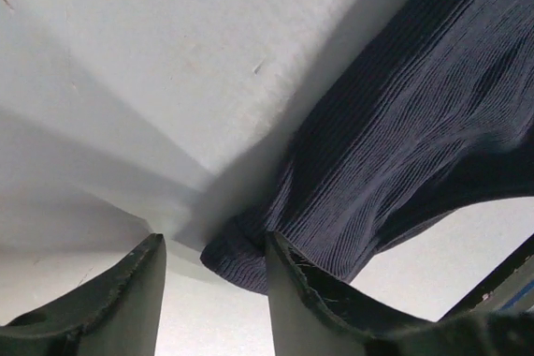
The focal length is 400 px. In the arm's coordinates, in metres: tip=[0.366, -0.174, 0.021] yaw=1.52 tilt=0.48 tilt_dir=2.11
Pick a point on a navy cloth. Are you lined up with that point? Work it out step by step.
Navy cloth: pixel (454, 123)
Where the gripper would land: (203, 225)
Gap right in the picture ≈ 0.107 m
Gap up in the picture ≈ 0.028 m
Picture right, in the arm's axes = (cos(yaw), sin(yaw)) = (cos(1.52), sin(1.52)) = (0.051, 0.999)
Picture up, in the arm's axes = (-sin(yaw), cos(yaw)) = (-0.999, 0.051)
Move = gap right · picture right + gap up · picture up = 0.107 · (0.051, 0.999) + 0.028 · (-0.999, 0.051) = (-0.023, 0.108) m
Target = tip + move = (0.366, -0.174) + (-0.023, 0.108) = (0.343, -0.066) m
Length of the move = √((-0.023)² + 0.108²) = 0.110 m
Lined up (within 0.02 m)? 0.110 ≥ 0.02, so no
